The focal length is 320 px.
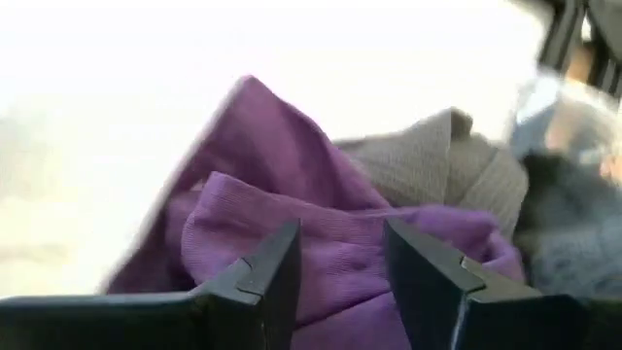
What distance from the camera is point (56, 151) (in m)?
0.26

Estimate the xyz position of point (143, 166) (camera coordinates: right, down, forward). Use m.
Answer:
(-0.144, -0.007, 0.260)

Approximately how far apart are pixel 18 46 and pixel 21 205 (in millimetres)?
141

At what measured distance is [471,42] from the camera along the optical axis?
29.9 cm

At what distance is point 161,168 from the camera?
26.1 centimetres

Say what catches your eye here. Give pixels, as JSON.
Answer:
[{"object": "grey towel", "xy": [427, 166]}]

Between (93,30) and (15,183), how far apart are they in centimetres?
14.6

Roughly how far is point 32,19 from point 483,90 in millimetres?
412

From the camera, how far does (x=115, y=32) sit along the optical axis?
0.28m

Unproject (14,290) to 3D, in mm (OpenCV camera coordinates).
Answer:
(-230, 88, 238)

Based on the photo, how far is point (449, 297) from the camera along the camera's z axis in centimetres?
6.3

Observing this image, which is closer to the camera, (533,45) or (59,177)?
(59,177)

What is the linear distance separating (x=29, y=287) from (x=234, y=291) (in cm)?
28.0

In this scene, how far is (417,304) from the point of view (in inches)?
3.06

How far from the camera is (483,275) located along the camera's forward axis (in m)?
0.06

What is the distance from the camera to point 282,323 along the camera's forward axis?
73mm
